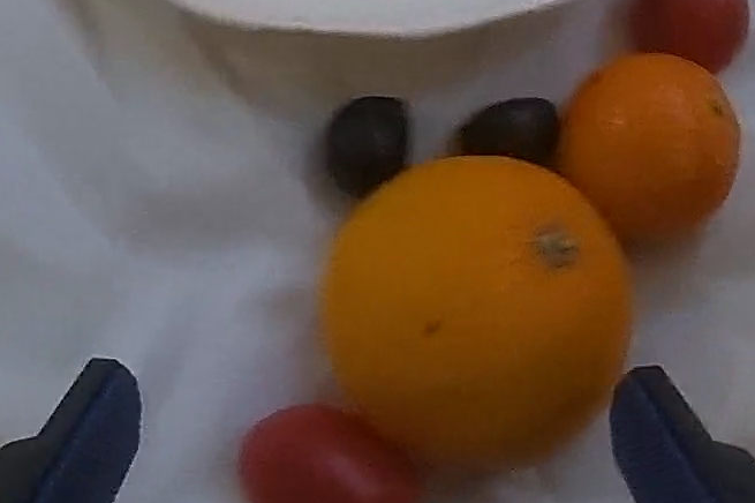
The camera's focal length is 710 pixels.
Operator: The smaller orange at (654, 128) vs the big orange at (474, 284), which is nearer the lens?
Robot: It's the big orange.
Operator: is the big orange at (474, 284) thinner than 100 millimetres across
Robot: yes
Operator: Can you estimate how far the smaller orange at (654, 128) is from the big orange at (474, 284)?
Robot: Just about 5.4 centimetres.
